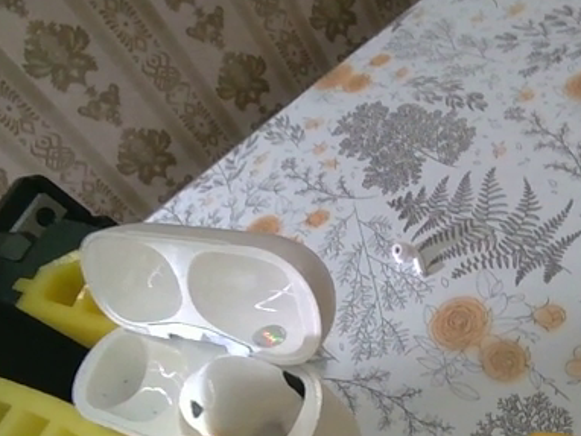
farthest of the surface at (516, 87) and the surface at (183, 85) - The surface at (183, 85).
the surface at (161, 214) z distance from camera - 25.1 inches.
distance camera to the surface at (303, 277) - 3.7 inches.
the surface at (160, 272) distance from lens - 4.5 inches.
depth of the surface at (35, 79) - 24.4 inches.
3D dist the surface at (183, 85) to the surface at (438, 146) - 12.6 inches.
